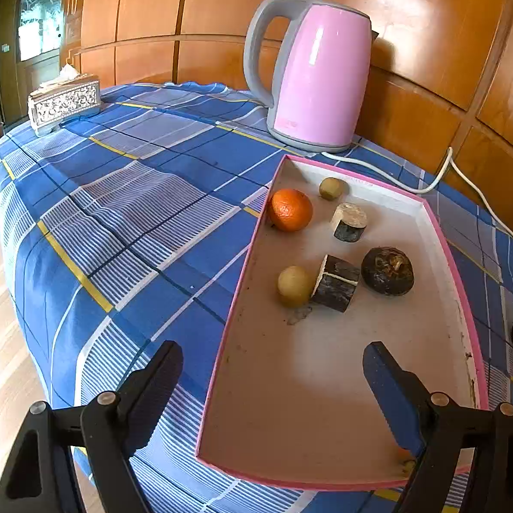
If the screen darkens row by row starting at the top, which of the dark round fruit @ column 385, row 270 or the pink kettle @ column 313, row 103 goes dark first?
The pink kettle
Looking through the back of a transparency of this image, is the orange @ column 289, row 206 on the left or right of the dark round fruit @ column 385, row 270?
Right
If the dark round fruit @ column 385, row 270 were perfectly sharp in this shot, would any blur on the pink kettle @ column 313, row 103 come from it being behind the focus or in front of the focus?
Behind the focus
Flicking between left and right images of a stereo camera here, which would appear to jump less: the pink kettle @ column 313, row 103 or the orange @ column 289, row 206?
The pink kettle
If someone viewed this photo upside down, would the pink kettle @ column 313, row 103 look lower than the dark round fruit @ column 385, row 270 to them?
Yes
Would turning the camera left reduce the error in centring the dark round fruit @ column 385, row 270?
No
